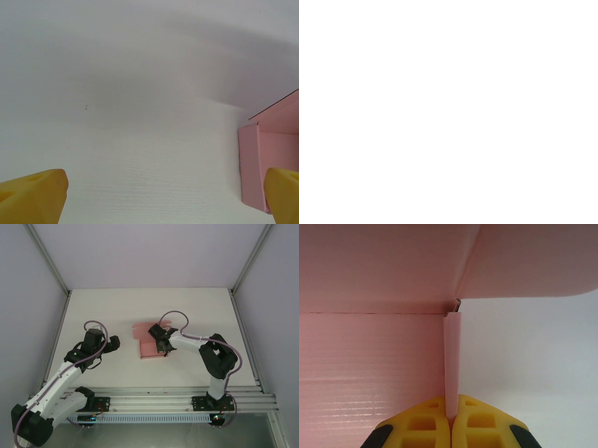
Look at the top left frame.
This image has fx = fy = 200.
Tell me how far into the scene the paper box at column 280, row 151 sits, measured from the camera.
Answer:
29.6 cm.
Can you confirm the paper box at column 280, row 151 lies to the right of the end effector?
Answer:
Yes.
